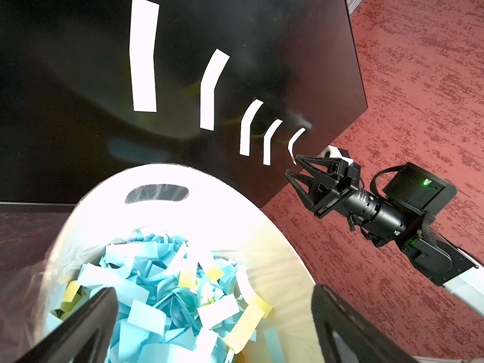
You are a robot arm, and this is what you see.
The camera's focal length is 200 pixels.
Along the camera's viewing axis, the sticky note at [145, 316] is 18.2 cm out.
